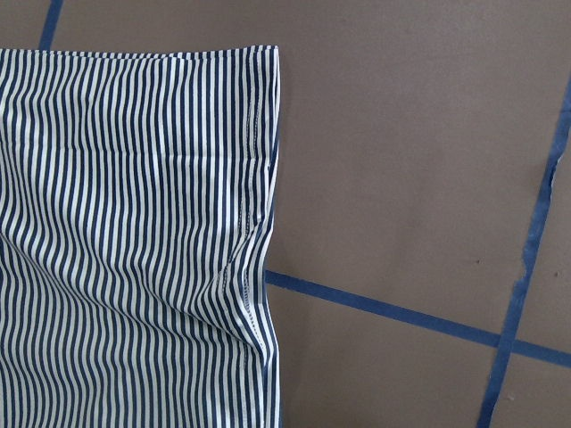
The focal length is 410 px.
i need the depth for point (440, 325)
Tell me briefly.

It's 0.299 m away.

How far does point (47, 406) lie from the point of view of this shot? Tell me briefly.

The depth is 0.303 m.

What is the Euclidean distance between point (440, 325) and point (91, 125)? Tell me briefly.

Straight line: 0.296 m.

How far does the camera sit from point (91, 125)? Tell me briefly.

Point (91, 125) sits about 0.307 m away.

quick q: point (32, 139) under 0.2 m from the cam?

no

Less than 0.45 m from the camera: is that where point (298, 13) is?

yes

